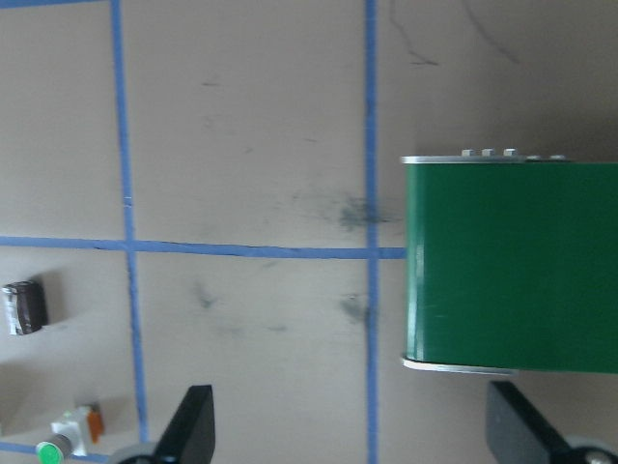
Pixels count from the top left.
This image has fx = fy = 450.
Q1. how much left or right till im lined up with the capacitor at 24,297
I need it in inches. Just the number. Use signs: + is left.
A1. +12.3

Q2. What's the approach-axis offset to the capacitor at 24,297 from the fingertips (inches)? Just the number.
A2. 11.9

